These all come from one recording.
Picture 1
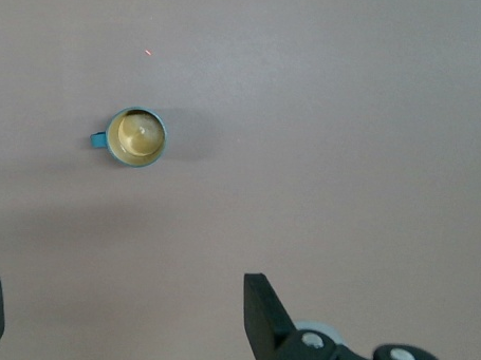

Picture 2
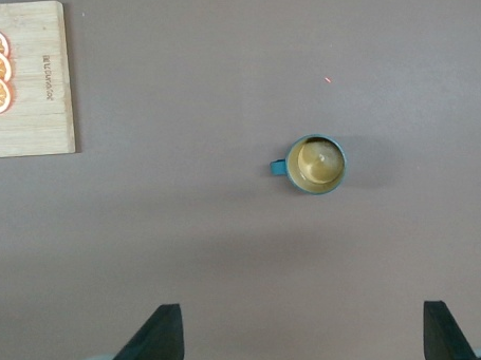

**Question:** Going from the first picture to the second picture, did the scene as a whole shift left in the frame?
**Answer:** no

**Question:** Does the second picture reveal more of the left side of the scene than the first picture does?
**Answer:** yes

